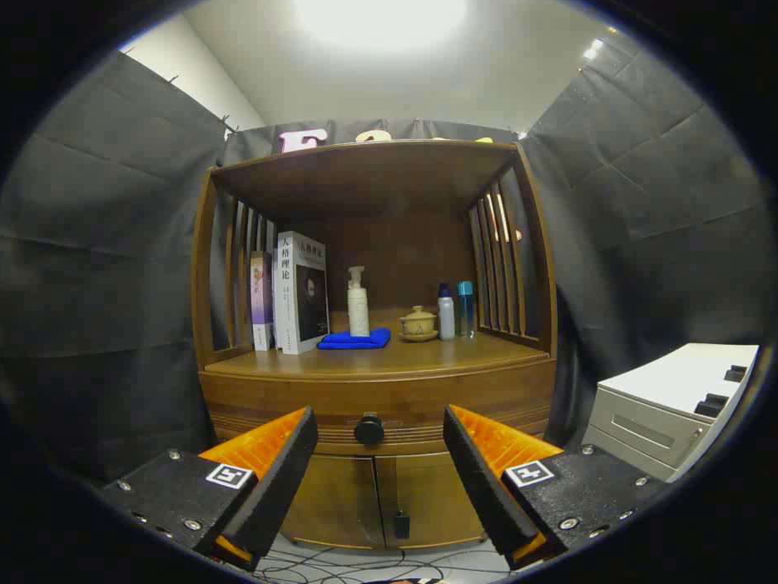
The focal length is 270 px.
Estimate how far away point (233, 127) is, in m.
1.303
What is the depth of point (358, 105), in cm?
164.3
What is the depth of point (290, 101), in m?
1.661
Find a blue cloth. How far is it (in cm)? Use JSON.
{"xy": [339, 341], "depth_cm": 53.9}
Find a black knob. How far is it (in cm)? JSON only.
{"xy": [368, 428], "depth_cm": 28.5}
